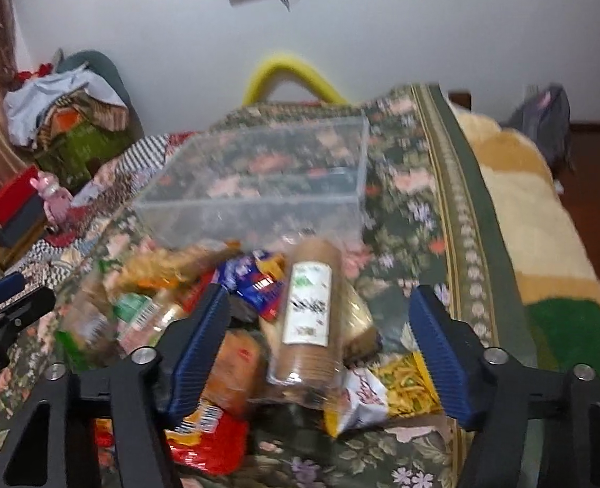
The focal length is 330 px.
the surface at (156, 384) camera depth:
2.8 inches
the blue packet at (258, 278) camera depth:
9.5 inches
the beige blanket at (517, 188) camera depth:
12.7 inches
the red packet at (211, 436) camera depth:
6.6 inches
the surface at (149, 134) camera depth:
66.5 inches
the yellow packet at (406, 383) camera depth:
7.4 inches
